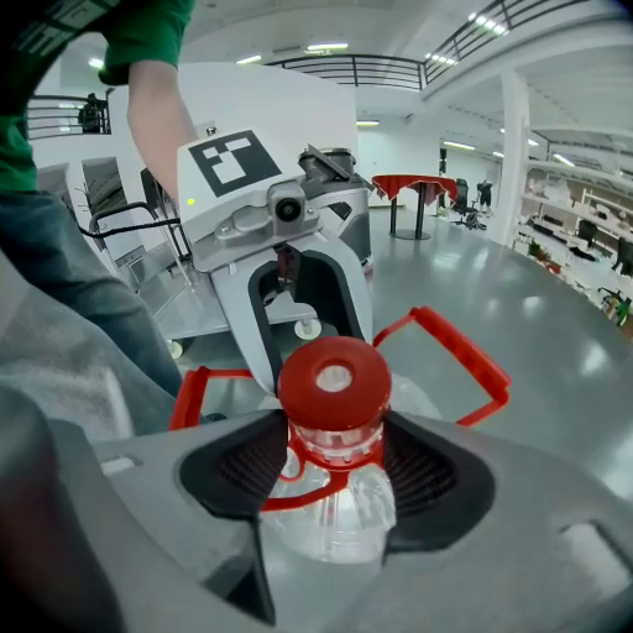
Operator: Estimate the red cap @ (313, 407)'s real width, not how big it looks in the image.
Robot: Approximately 6.1 cm
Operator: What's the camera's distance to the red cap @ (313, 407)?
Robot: Approximately 8.8 cm
